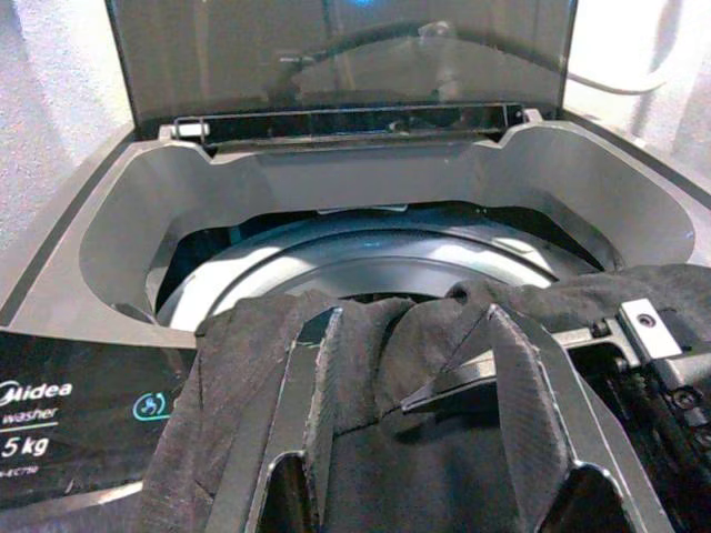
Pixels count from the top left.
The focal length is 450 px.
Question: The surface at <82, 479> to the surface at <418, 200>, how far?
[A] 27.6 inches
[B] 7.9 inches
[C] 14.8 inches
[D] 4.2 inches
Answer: [C]

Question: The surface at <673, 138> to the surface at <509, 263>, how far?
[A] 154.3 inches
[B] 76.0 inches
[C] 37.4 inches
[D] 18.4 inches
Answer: [D]

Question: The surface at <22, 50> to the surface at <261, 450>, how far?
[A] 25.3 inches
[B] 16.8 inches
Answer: [A]

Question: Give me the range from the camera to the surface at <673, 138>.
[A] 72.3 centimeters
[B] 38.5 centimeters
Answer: [A]

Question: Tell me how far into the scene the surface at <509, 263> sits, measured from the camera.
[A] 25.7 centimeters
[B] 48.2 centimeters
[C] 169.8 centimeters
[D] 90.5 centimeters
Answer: [B]

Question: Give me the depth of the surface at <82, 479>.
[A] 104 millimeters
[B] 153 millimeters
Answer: [B]

